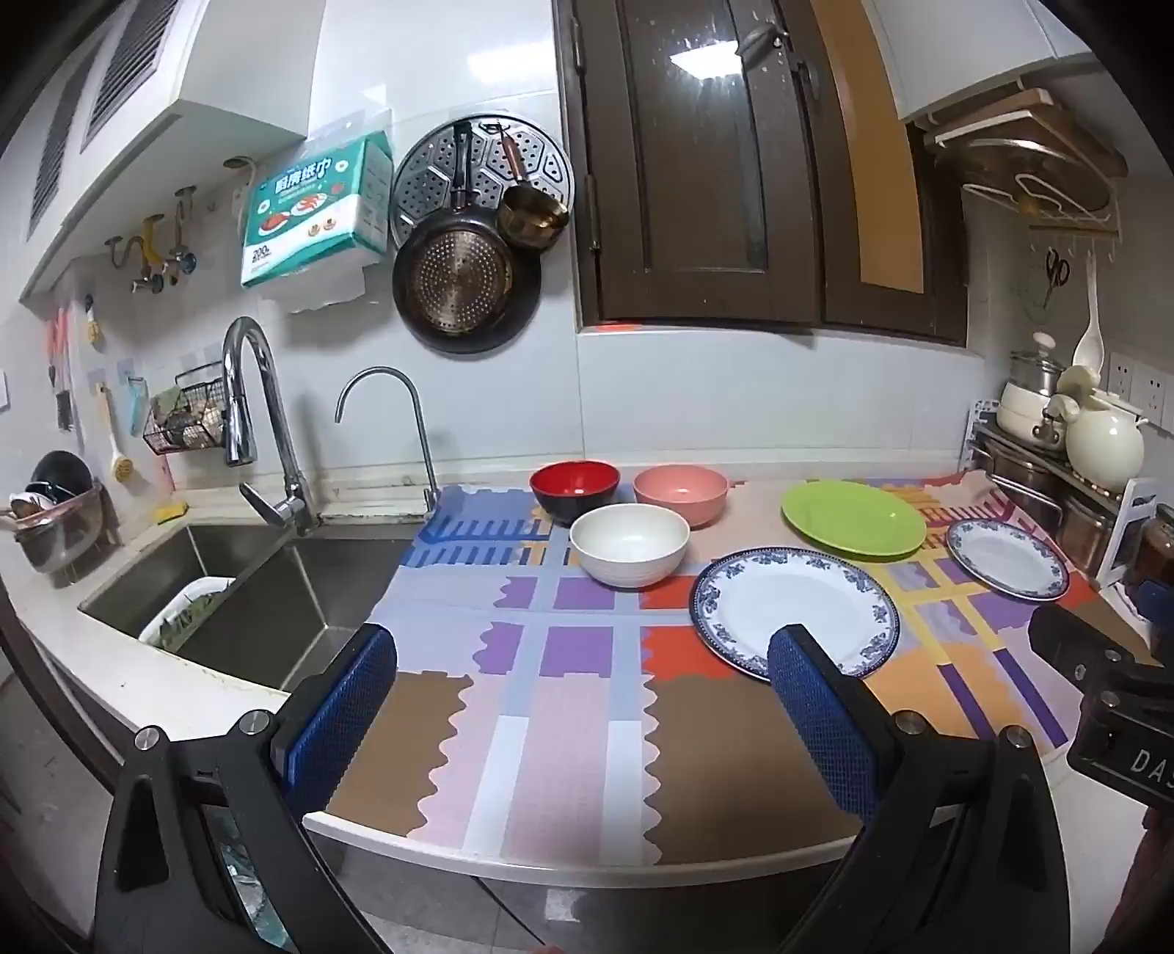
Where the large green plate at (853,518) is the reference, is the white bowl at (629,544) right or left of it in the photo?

left

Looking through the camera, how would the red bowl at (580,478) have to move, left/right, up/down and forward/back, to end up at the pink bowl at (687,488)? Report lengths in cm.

right 14.3 cm / down 1.3 cm / back 1.4 cm

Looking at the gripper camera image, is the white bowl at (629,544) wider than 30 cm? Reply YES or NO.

NO

